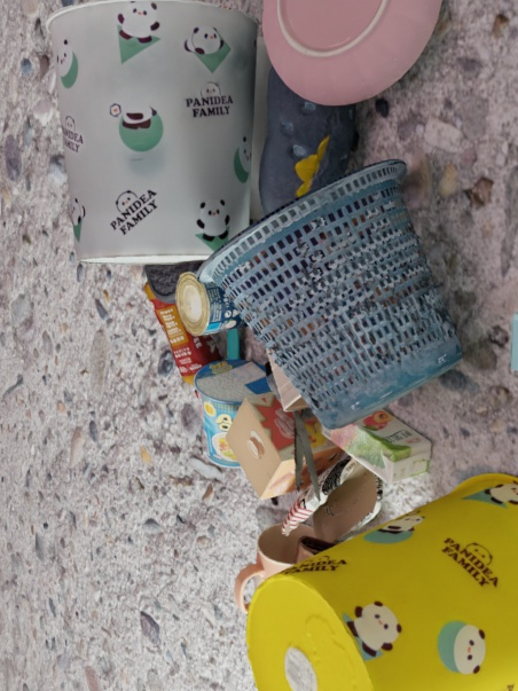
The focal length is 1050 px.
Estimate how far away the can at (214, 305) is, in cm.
123.1
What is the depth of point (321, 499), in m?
1.139
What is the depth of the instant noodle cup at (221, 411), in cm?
129.6
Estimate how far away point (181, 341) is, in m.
1.327
